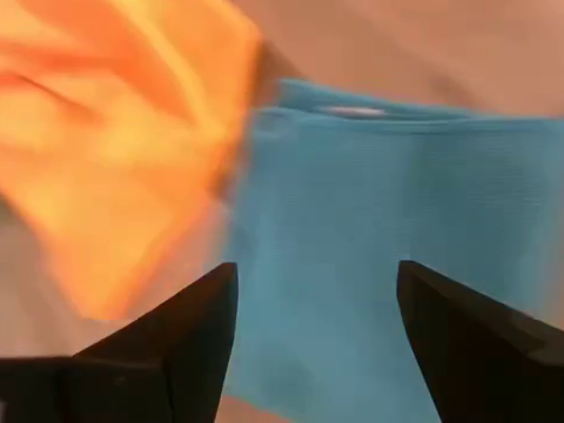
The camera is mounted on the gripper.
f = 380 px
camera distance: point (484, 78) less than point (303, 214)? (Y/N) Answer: Y.
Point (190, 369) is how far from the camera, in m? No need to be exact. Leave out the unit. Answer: 0.07
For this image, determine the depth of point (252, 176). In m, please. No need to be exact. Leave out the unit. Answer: 0.22
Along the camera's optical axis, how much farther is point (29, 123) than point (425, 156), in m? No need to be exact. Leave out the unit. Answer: 0.10
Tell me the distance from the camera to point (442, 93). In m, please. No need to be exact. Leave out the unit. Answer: 0.17
